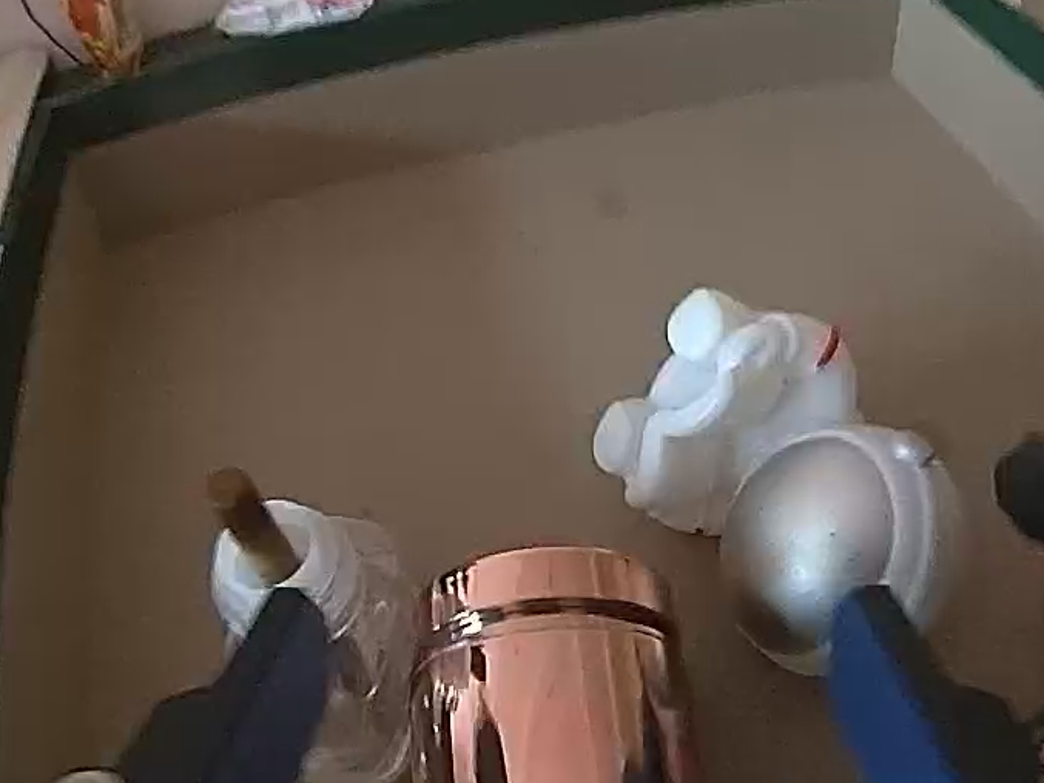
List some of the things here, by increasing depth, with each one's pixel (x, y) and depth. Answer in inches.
- silver round object: [813, 526]; 5.9 in
- white plush toy: [737, 383]; 6.2 in

